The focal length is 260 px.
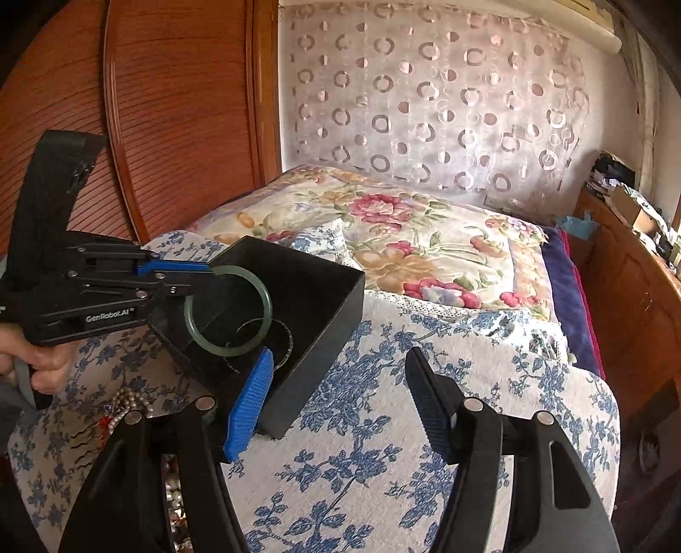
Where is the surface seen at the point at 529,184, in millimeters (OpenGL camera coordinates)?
(1354, 729, -1402)

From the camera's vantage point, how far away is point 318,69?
1.50 meters

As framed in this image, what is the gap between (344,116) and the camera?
1708mm

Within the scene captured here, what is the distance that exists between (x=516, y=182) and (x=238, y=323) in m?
1.99

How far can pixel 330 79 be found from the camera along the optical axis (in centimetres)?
153.8

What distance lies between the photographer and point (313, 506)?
4.67 inches

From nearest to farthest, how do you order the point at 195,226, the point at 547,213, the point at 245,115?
1. the point at 195,226
2. the point at 245,115
3. the point at 547,213

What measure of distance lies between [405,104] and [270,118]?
107.1cm

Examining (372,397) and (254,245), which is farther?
(254,245)

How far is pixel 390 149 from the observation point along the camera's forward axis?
174.9 cm

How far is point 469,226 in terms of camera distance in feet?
3.18

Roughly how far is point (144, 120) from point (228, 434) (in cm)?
100.8

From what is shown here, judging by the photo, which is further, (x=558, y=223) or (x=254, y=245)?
(x=558, y=223)

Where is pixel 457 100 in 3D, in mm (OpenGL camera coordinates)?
(802, 1263, -1309)

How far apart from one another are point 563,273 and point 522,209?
3.494ft

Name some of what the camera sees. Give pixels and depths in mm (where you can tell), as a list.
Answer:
- black box [324, 306]: 222 mm
- green jade bangle [229, 311]
- thin bracelets [281, 340]

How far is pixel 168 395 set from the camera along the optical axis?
0.17 metres

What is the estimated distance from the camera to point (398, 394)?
0.18m
